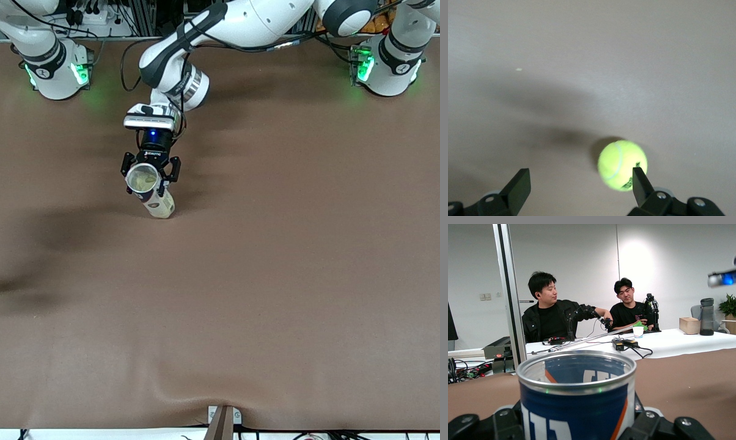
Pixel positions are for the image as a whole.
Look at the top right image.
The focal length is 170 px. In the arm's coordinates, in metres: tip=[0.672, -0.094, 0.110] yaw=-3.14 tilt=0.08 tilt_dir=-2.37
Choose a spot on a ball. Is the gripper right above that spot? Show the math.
Ball: at (621, 164)
Going straight down, the gripper lands at: (581, 142)
Gap right in the picture ≈ 0.049 m
Gap up in the picture ≈ -0.013 m
Picture right, in the arm's axes = (cos(yaw), sin(yaw)) = (cos(-3.14), sin(-3.14)) = (-1.000, -0.002)
Picture up, in the arm's axes = (-sin(yaw), cos(yaw)) = (0.002, -1.000)
Move = gap right × picture right + gap up × picture up = 0.049 × (-1.000, -0.002) + (-0.013) × (0.002, -1.000) = (-0.049, 0.013) m
New position = tip + move = (0.672, -0.094) + (-0.049, 0.013) = (0.623, -0.081) m
Length of the move = √((-0.049)² + 0.013²) = 0.051 m
Lined up (within 0.02 m)? 0.051 ≥ 0.02, so no
